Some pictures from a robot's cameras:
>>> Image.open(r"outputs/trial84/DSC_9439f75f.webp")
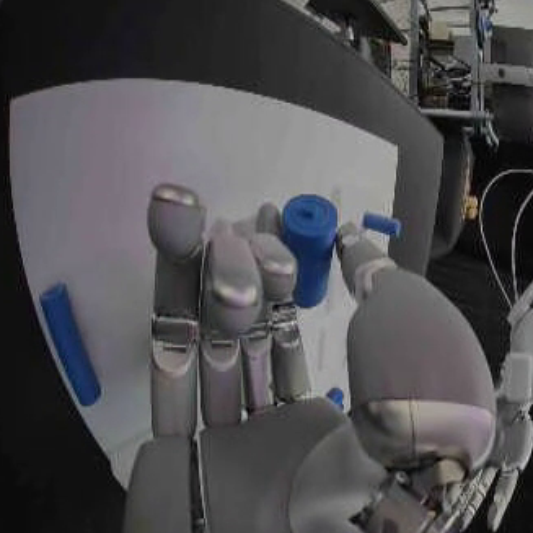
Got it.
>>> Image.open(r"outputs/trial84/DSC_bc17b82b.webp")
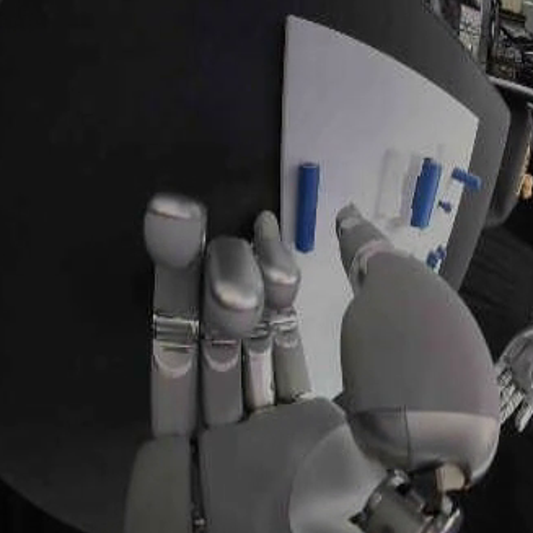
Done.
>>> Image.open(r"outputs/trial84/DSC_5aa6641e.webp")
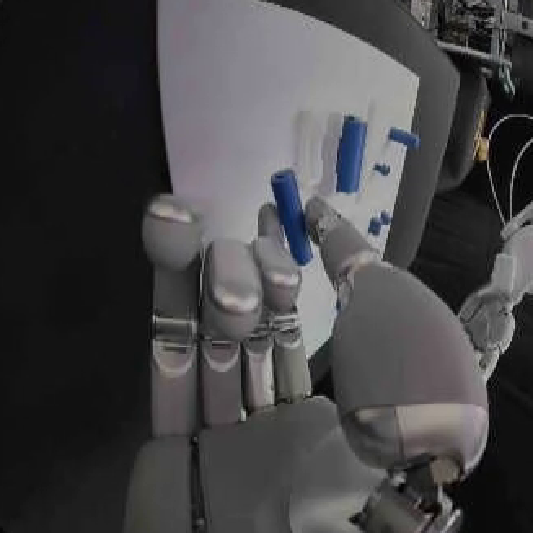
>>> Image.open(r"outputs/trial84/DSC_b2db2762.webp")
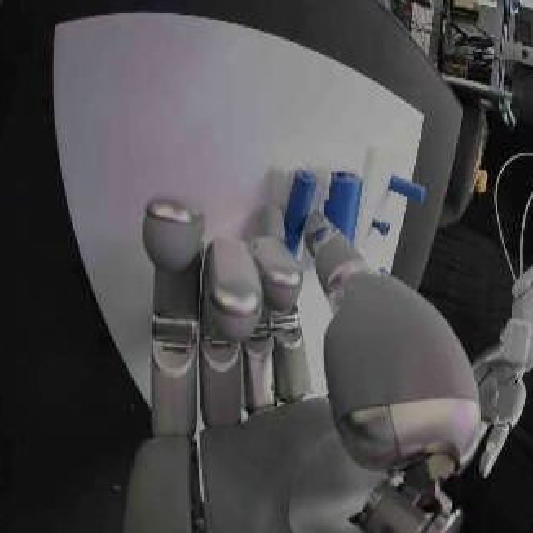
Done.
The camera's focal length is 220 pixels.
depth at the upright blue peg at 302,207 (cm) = 14
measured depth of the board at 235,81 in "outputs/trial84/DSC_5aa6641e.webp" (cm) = 13
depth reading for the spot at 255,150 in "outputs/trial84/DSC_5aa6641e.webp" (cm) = 16
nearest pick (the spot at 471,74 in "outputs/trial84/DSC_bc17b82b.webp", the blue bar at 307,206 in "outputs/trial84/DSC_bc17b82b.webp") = blue bar at 307,206 in "outputs/trial84/DSC_bc17b82b.webp"
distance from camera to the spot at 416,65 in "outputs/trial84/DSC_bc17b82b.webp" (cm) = 14
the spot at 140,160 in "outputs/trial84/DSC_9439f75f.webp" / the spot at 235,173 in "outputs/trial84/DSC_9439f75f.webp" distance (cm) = 6
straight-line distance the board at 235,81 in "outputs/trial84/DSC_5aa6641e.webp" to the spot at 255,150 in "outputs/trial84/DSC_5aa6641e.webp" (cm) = 4
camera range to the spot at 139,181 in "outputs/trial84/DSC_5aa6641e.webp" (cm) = 13
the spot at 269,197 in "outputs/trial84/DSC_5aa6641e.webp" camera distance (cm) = 19
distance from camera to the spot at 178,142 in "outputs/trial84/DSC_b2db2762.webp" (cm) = 10
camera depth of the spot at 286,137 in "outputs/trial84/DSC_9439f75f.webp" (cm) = 15
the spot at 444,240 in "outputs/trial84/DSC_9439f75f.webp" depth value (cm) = 110
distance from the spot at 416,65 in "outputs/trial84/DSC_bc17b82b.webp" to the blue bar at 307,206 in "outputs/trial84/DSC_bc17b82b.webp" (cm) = 17
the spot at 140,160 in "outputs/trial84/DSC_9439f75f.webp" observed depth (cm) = 10
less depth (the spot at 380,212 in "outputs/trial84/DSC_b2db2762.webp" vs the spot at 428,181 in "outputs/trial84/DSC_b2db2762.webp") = spot at 380,212 in "outputs/trial84/DSC_b2db2762.webp"
